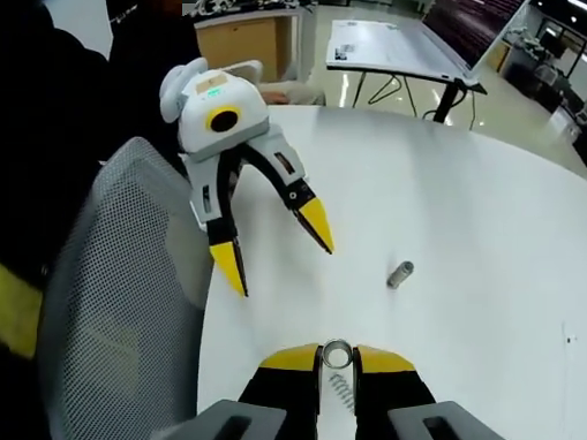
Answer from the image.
camera distance the point at (374, 127) minus the point at (405, 237) = 128 mm
camera distance the point at (498, 186) minus the point at (288, 304) = 75 mm
camera distance the point at (391, 240) minus the point at (451, 350) = 86 mm
the point at (288, 304) / the point at (388, 354) distance = 190 mm
camera-to-point at (388, 354) distance = 89 mm
distance the point at (374, 127) to the point at (498, 186) = 275 mm
